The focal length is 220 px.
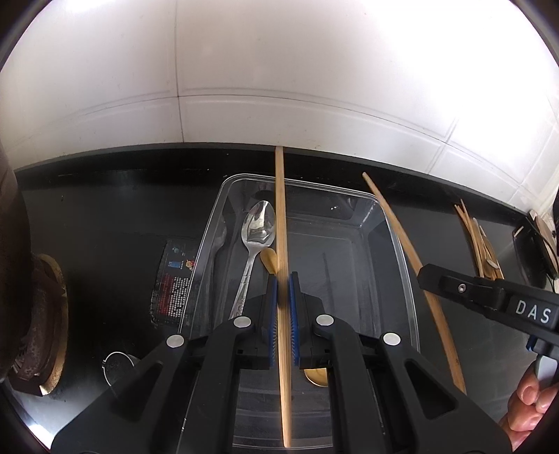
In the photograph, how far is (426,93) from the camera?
20.6 centimetres

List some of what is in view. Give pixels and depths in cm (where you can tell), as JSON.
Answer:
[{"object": "small metal ring", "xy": [117, 367]}, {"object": "golden spoon", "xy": [270, 259], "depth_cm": 24.5}, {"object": "wooden chopstick", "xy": [280, 217], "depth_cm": 14.6}, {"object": "clear plastic container", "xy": [372, 262]}, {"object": "white tiled wall", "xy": [280, 87], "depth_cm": 22.9}, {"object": "metal spoon", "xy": [257, 227]}]

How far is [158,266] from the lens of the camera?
23.3cm

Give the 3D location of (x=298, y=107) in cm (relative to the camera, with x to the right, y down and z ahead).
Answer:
(2.6, -16.3, 25.2)

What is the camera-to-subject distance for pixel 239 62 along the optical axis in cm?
19.9

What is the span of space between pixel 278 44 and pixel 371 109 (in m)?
0.153

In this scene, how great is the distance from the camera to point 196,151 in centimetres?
30.3

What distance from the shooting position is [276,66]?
0.205m

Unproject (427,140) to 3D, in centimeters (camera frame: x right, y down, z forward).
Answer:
(24.7, -14.9, 27.3)

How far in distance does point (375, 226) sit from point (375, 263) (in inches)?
2.06

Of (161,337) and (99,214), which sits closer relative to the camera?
(161,337)

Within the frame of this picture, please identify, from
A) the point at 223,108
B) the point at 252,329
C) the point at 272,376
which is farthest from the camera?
the point at 223,108

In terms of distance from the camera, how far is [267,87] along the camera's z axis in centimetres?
22.9

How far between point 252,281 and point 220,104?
230 millimetres

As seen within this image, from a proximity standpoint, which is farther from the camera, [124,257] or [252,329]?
[124,257]

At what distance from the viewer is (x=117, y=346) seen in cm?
16.8

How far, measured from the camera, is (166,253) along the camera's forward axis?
0.245 meters

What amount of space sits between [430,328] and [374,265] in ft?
0.402
